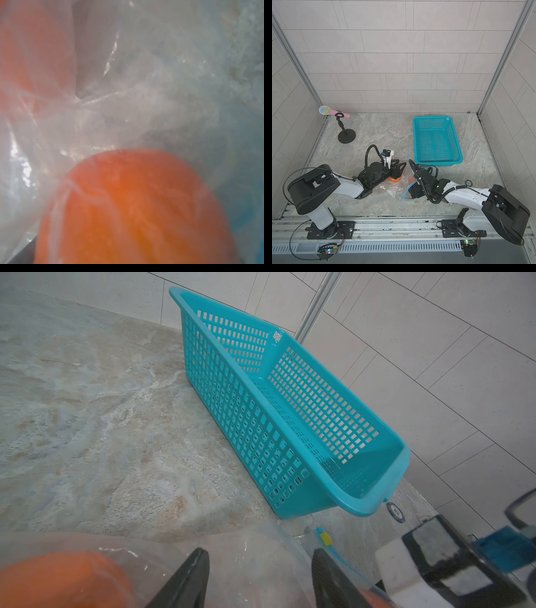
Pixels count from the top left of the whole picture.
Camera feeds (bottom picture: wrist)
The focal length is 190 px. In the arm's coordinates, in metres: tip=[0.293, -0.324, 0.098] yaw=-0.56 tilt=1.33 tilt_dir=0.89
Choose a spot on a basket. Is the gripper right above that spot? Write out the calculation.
Basket: pixel (246, 435)
Going straight down, the gripper lands at: (211, 595)
Error right in the image ~ 0.000 m
Error up in the image ~ 0.130 m
Image right, in the arm's axes = (cos(yaw), sin(yaw)) = (cos(-0.56), sin(-0.56)) = (0.847, -0.531)
Image up, in the arm's axes = (-sin(yaw), cos(yaw)) = (0.531, 0.847)
Move = error right * image right + error up * image up = 0.000 * (0.847, -0.531) + 0.130 * (0.531, 0.847) = (0.069, 0.110) m
Target = tip + move = (0.293, -0.324) + (0.069, 0.110) = (0.362, -0.214) m
Distance to move = sqrt(0.069**2 + 0.110**2) = 0.130 m
Lined up (within 0.02 m)? 0.130 >= 0.02, so no
